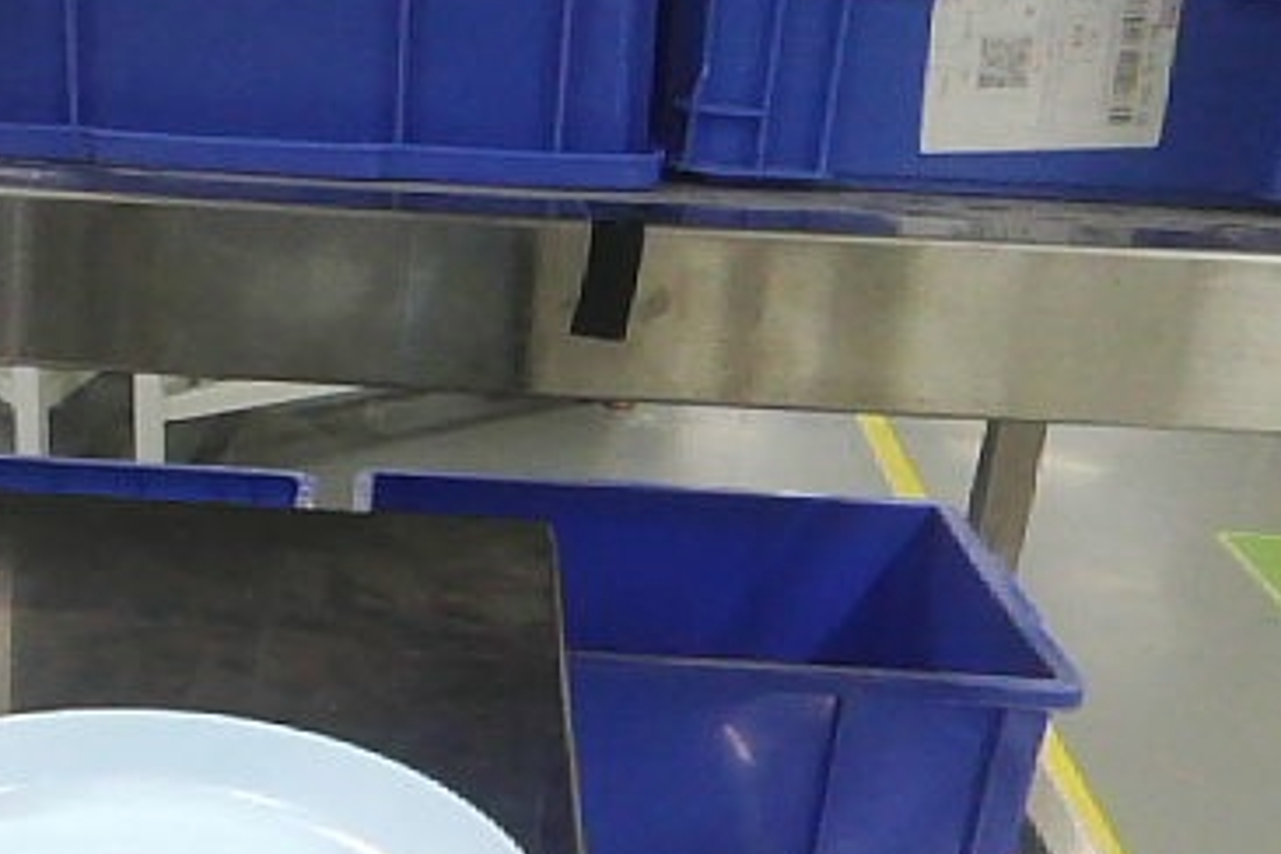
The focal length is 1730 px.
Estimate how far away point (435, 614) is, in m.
0.538
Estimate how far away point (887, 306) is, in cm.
56.9
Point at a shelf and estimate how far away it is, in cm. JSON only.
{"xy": [145, 271], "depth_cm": 58.8}
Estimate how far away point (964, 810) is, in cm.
111.2
